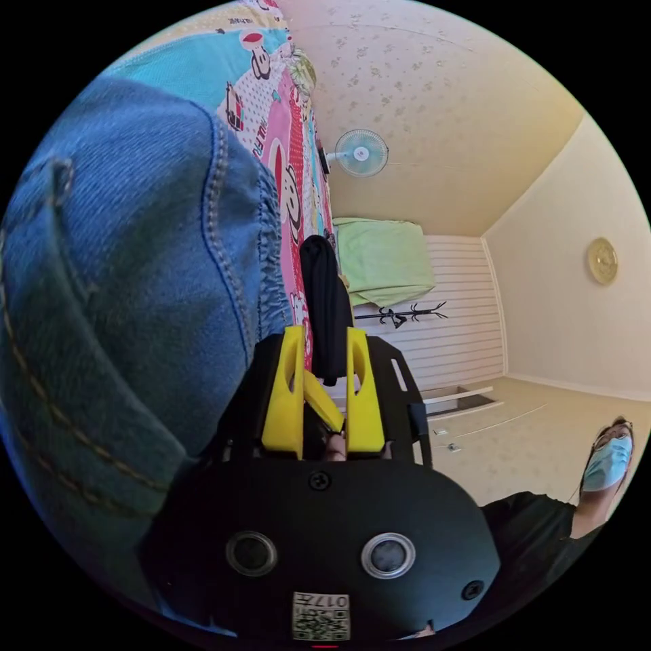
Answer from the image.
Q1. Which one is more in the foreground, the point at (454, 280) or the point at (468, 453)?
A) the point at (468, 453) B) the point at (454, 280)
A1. A)

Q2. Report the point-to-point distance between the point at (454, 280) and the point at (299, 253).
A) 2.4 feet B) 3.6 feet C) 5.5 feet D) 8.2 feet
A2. D)

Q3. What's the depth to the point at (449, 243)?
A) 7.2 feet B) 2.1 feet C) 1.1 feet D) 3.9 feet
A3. A)

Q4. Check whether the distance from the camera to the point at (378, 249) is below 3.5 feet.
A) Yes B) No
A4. B)

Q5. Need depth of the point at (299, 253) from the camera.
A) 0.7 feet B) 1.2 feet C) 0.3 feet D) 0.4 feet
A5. B)

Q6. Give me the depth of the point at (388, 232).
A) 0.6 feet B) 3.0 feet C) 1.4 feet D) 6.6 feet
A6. D)

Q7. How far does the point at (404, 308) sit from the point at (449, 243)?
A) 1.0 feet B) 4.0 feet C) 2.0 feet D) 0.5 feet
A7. B)

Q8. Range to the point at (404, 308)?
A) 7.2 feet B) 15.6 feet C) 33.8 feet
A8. A)

